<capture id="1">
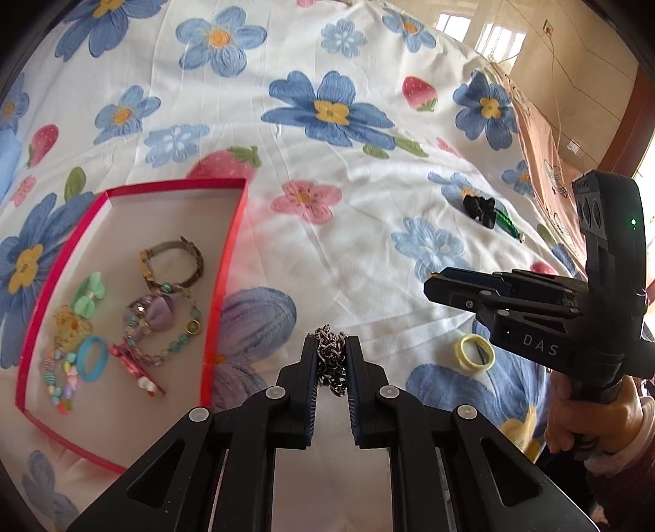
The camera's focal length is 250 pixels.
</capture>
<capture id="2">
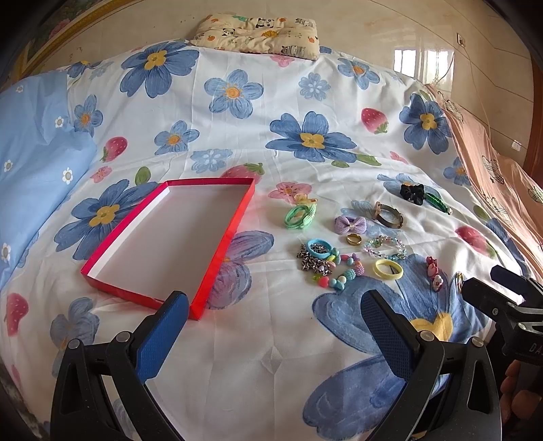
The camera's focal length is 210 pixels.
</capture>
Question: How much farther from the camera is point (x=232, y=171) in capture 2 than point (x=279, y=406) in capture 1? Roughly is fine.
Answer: 41cm

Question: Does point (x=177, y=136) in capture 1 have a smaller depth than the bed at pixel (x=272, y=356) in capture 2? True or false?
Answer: false

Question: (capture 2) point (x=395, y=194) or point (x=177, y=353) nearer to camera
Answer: point (x=177, y=353)

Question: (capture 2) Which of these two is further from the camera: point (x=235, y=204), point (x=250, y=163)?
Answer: point (x=250, y=163)

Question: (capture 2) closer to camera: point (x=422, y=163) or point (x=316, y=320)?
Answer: point (x=316, y=320)

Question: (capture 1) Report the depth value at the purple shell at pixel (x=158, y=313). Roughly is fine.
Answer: approximately 16cm

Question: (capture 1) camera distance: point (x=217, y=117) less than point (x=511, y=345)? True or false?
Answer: false

